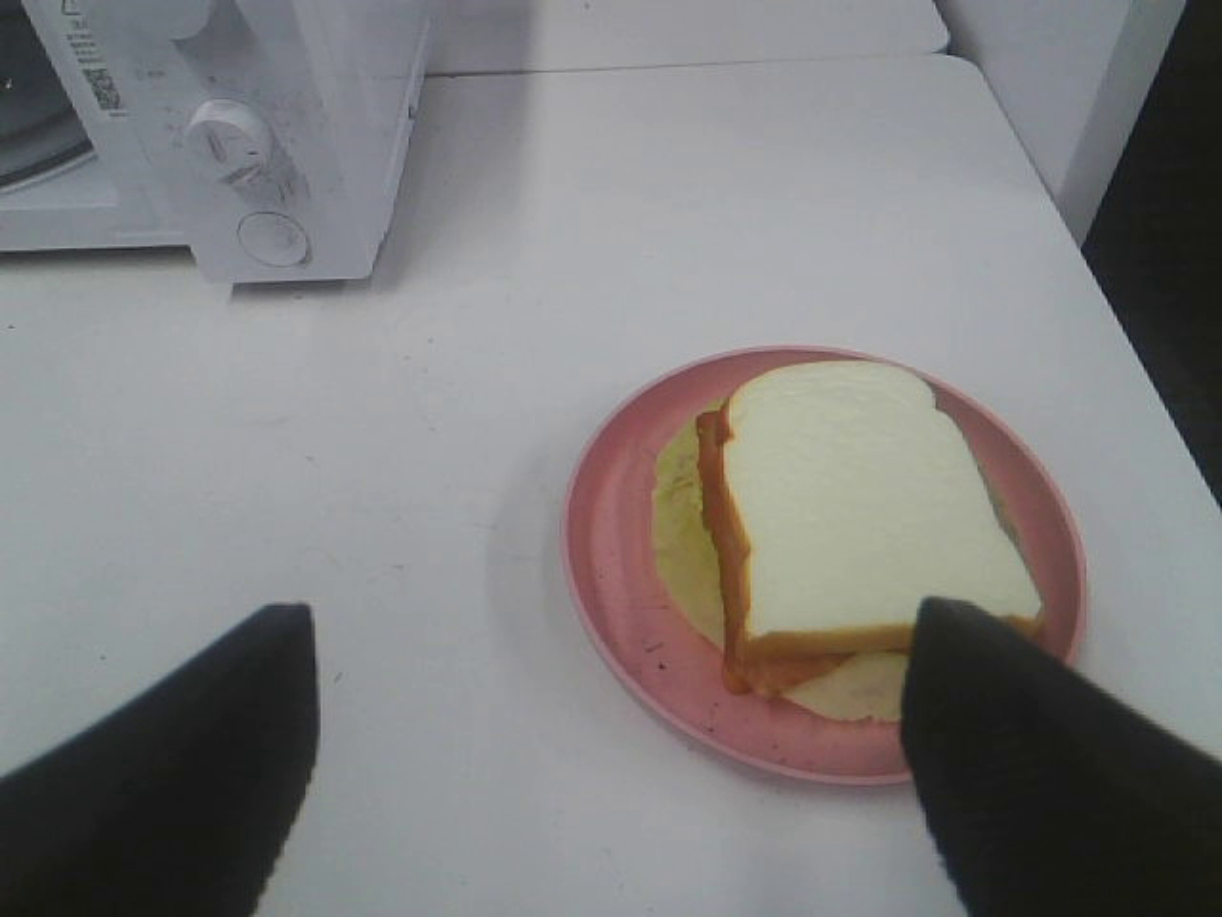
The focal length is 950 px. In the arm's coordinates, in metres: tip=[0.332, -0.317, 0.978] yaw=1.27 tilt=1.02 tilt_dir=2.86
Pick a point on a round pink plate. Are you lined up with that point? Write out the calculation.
Round pink plate: pixel (621, 554)
Spot straight below the gripper: below the picture
Offset right in the picture ≈ 0.003 m
Offset up in the picture ≈ 0.157 m
Picture right, in the arm's axes = (cos(yaw), sin(yaw)) = (cos(1.27), sin(1.27)) = (0.296, 0.955)
Picture up, in the arm's axes = (-sin(yaw), cos(yaw)) = (-0.955, 0.296)
Move = offset right * picture right + offset up * picture up = 0.003 * (0.296, 0.955) + 0.157 * (-0.955, 0.296) = (-0.149, 0.049) m
Goal = tip + move = (0.332, -0.317) + (-0.149, 0.049) = (0.183, -0.268) m
Length of the move = sqrt((-0.149)^2 + 0.049^2) = 0.157 m
Lined up (within 0.02 m)? 0.157 >= 0.02, so no
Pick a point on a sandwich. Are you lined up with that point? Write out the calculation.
Sandwich: pixel (869, 507)
Spot straight below the gripper: below the picture
Offset right in the picture ≈ 0.099 m
Offset up in the picture ≈ 0.149 m
Picture right, in the arm's axes = (cos(yaw), sin(yaw)) = (cos(1.27), sin(1.27)) = (0.296, 0.955)
Picture up, in the arm's axes = (-sin(yaw), cos(yaw)) = (-0.955, 0.296)
Move = offset right * picture right + offset up * picture up = 0.099 * (0.296, 0.955) + 0.149 * (-0.955, 0.296) = (-0.113, 0.139) m
Goal = tip + move = (0.332, -0.317) + (-0.113, 0.139) = (0.219, -0.178) m
Length of the move = sqrt((-0.113)^2 + 0.139^2) = 0.179 m
Lined up (within 0.02 m)? 0.179 >= 0.02, so no
